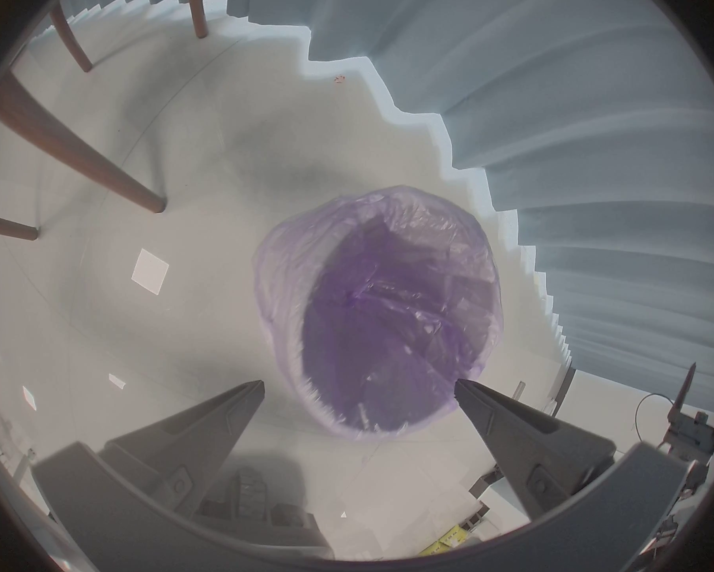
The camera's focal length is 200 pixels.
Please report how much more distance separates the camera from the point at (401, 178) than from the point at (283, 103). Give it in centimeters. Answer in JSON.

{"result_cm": 11.2}

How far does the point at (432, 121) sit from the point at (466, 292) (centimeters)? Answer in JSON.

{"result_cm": 47.5}

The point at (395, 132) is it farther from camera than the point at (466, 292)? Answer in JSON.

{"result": true}

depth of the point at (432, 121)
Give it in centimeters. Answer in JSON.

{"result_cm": 40.8}

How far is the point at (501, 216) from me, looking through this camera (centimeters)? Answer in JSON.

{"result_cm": 54.7}

